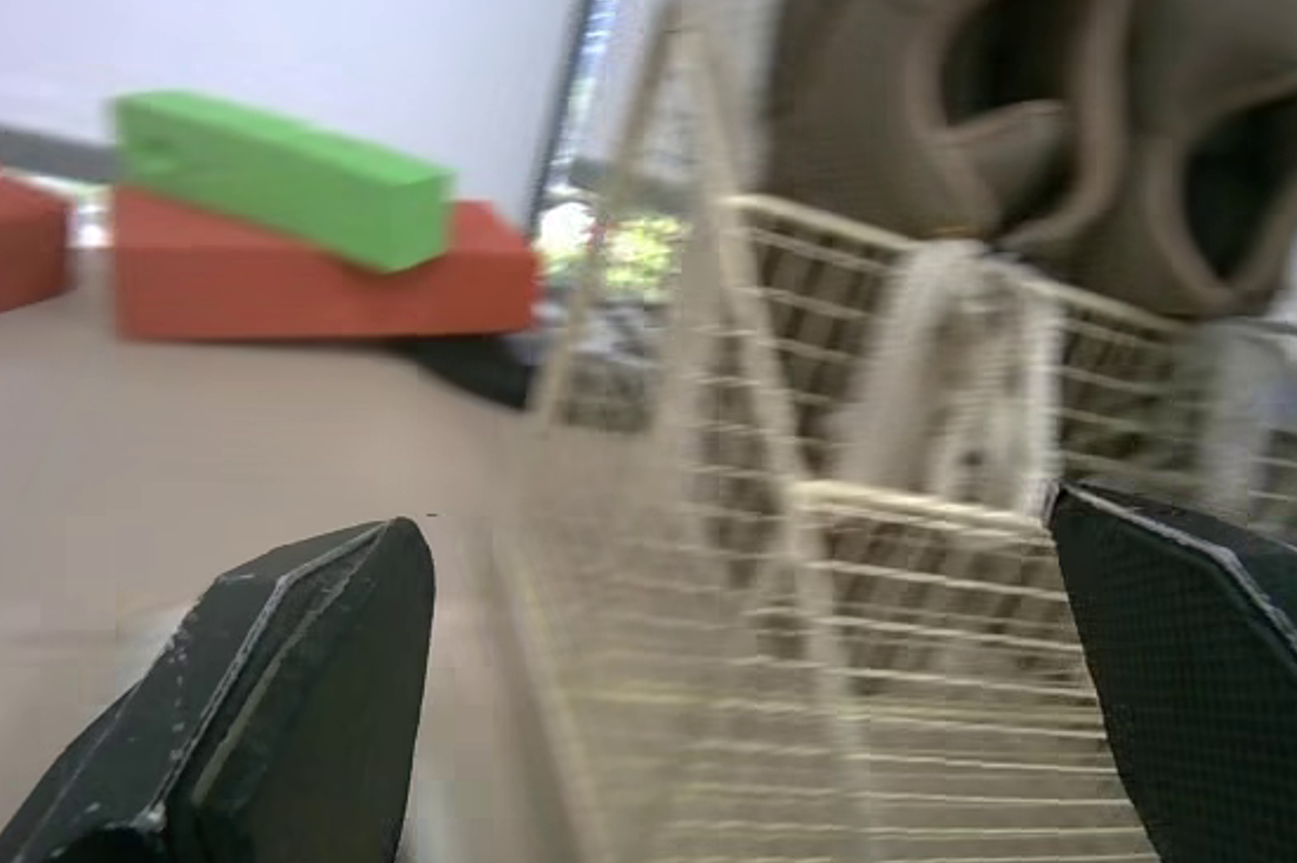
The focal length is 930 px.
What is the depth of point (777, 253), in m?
0.223
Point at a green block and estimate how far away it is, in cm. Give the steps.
Location: (352, 196)
Opposite edges: (116, 117), (446, 231)
Apparent size = sqrt((446 - 116)^2 + (231 - 117)^2) = 349 px
Physical size: about 17.9 cm
Distance = focal length * physical size / apparent size = 930 * 17.9 / 349 = 47.7 cm
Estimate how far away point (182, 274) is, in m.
0.427
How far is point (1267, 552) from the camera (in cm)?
7.1
